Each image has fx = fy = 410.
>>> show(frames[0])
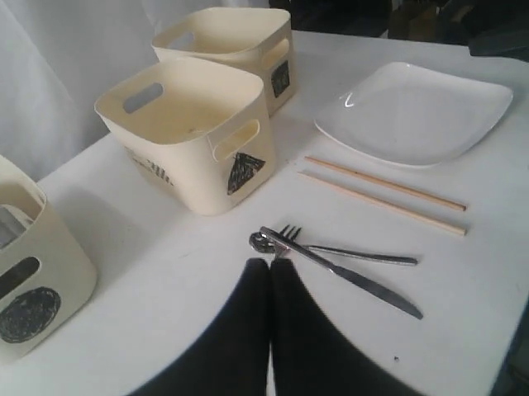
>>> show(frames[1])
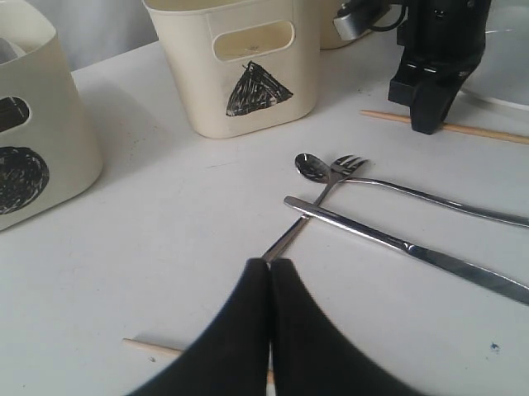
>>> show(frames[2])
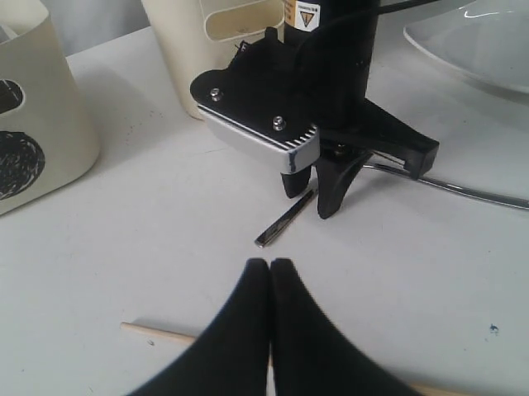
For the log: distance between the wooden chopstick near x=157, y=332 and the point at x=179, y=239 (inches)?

3.1

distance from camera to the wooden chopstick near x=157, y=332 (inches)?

10.6

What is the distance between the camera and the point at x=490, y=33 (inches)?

20.3

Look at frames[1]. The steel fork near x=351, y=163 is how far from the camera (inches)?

15.4

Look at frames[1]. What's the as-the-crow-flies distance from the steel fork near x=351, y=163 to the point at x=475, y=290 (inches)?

6.2

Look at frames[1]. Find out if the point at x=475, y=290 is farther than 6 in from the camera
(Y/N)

Y

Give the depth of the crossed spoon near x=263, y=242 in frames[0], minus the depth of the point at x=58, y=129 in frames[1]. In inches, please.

5.9

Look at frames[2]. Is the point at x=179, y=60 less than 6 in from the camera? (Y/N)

N

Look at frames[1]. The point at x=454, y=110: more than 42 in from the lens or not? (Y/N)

N

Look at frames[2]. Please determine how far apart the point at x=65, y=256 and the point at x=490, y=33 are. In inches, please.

21.3

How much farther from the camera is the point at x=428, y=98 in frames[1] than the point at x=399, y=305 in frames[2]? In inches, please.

4.9

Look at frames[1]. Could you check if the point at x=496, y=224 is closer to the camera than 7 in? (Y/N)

N

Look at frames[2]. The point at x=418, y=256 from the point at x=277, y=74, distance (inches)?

6.4

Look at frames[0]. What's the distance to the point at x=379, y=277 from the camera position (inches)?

17.6

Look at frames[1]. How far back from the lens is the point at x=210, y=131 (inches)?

17.9

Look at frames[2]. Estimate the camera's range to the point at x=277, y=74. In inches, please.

9.2

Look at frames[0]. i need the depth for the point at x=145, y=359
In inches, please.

17.2

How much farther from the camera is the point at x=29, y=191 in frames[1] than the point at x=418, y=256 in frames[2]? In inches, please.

3.2

